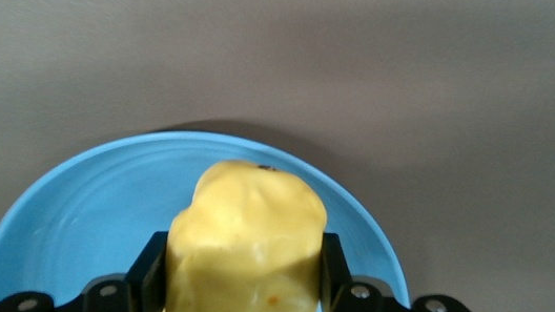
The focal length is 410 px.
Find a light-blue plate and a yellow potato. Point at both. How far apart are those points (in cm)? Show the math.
Light-blue plate: at (81, 224), depth ≈ 19.0 cm
Yellow potato: at (245, 245), depth ≈ 13.1 cm
Offset in the image plane ≈ 8.2 cm
Depth offset = 19.0 - 13.1 = 5.9 cm
Straight-line distance = √(offset in the image plane² + depth offset²) = √(8.2² + 5.9²) = 10.1 cm
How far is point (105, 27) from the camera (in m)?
0.179
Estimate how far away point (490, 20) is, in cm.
17.5
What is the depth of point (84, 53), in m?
0.182
